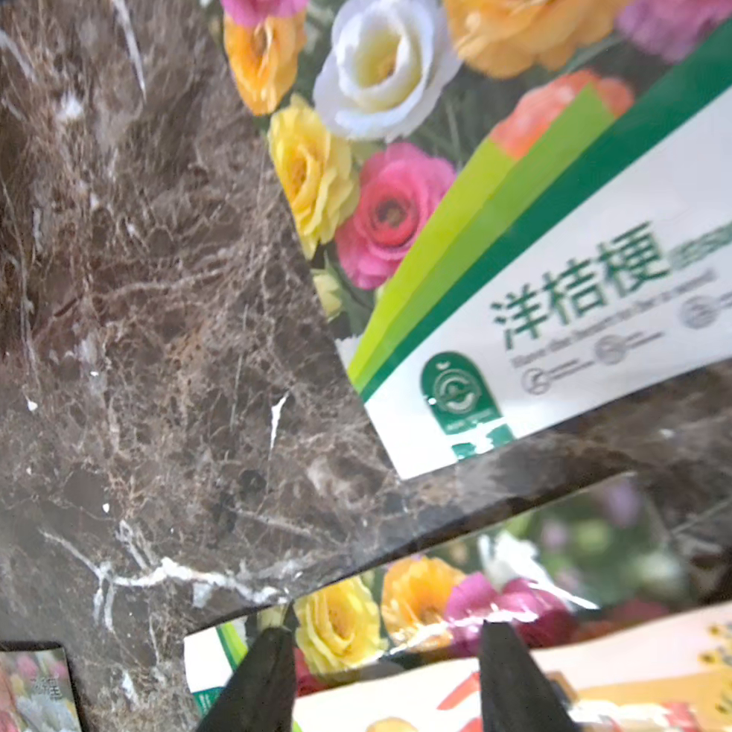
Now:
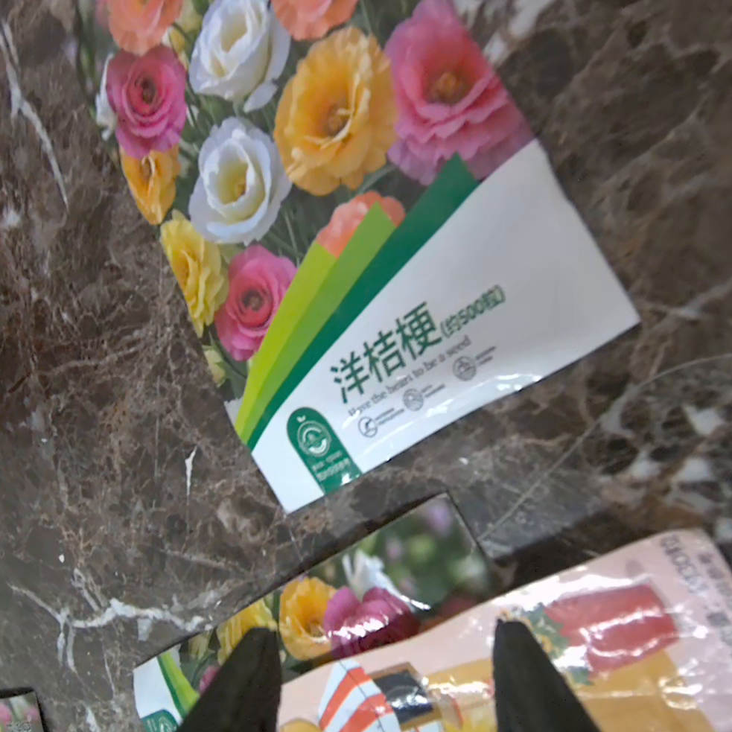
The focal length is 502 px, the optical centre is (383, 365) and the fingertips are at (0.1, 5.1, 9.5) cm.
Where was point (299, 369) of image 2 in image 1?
[446, 303]
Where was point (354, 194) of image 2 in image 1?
[554, 76]
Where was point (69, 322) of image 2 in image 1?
[136, 236]
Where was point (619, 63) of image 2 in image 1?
out of view
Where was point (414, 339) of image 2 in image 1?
[625, 270]
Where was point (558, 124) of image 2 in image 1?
out of view
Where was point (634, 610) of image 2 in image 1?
out of view
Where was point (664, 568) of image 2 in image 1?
out of view
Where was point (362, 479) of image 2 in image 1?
[512, 445]
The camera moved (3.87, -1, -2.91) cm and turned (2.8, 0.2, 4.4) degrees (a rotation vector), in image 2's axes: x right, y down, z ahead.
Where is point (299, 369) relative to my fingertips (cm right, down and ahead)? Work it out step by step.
Match in image 1: (446, 303)
Lens distortion: small
With the camera's turn undone = (446, 303) rotated by (-2.8, -0.2, -4.4) degrees = (440, 323)
Shift in x = 440 − 299 = 141 px
Pixels from centre = 440 − 383 = 57 px
Depth = (focal length × move right − pixels from centre × move ahead) / shift = (502 × 3.87 − 57 × (-2.91)) / 141 = (1942.74 − (-165.87)) / 141 = 2108.61 / 141 = 15.0 cm
Right of the camera = (x − centre x) × depth / focal length = (299 − 383) × 15.0 / 502 = -2.5 cm
Down from the camera = (y − centre y) × depth / focal length = (369 − 365) × 15.0 / 502 = 0.1 cm
Offset = (right, down, depth) − fingertips = (-2.5, 0.1, 15.0) − (0.1, 5.1, 9.5) = (-2.6, -5.0, 5.5) cm
Is that point where the fingertips would close? no
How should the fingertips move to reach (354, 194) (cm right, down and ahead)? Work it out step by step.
Match in image 1: (554, 76)
Lens distortion: small
With the camera's turn undone = (554, 76) rotated by (-2.8, -0.2, -4.4) degrees = (526, 96)
Shift in x = 526 − 354 = 172 px
Pixels from centre = 526 − 383 = 143 px
Depth = (focal length × move right − pixels from centre × move ahead) / shift = (502 × 3.87 − 143 × (-2.91)) / 172 = (1942.74 − (-416.13)) / 172 = 2358.87 / 172 = 13.7 cm
Right of the camera ≈ -0.8 cm
Down from the camera ≈ -4.4 cm
Offset = (right, down, depth) − fingertips = (-0.8, -4.4, 13.7) − (0.1, 5.1, 9.5) = (-0.9, -9.5, 4.2) cm
Is that point where the fingertips would close? no
